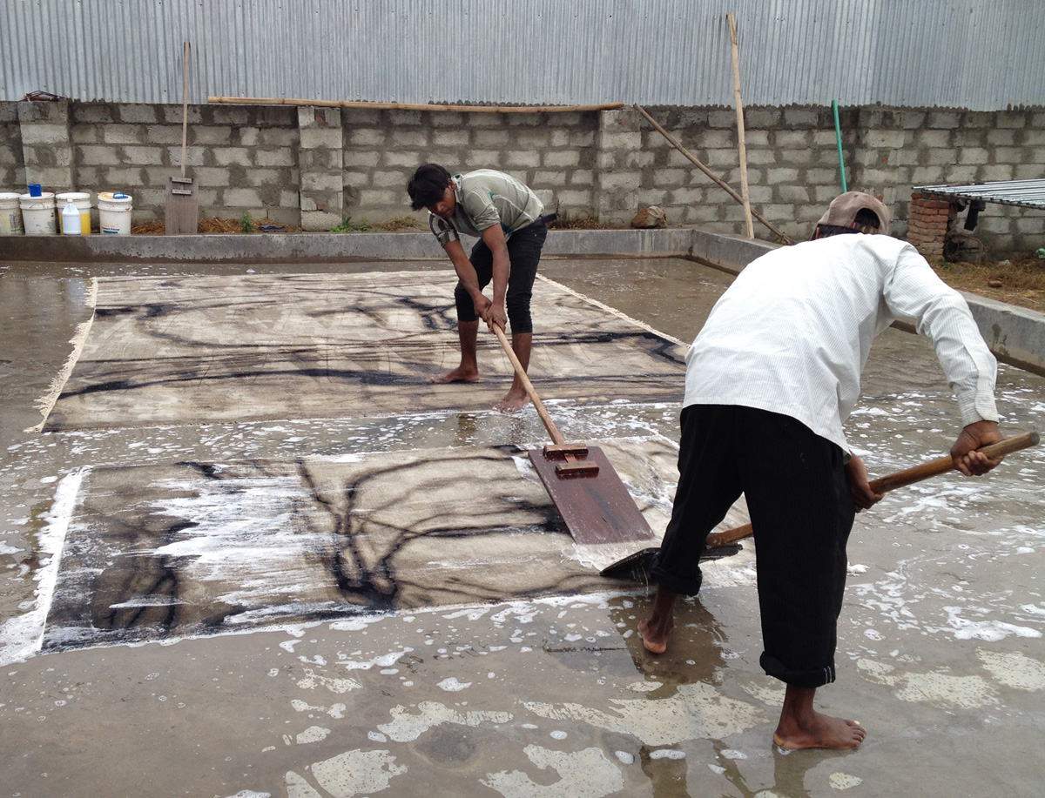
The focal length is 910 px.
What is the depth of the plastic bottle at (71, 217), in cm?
883.6
